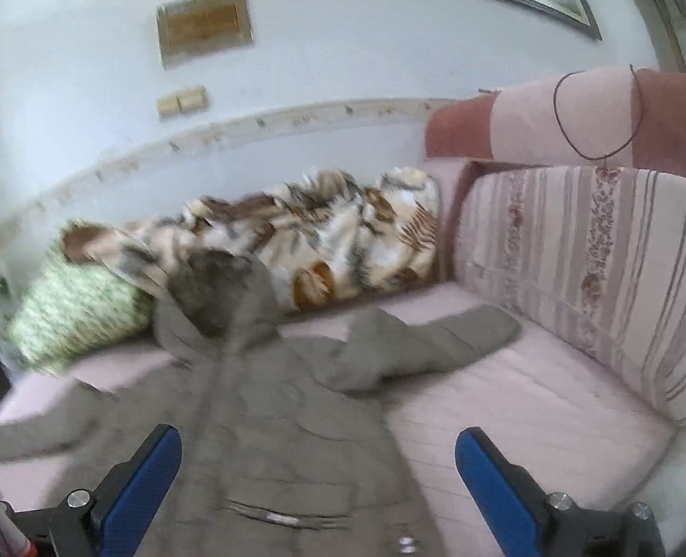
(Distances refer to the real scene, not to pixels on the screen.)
How far is it from pixel <476, 450> over to pixel <347, 170>? A rough figure will do.
1115 mm
Are the camera and pixel <468, 365> separated by more than 700 mm?
No
At which pixel can you see a striped bolster, and how far away, in millimeters?
<597, 282>, 441 mm
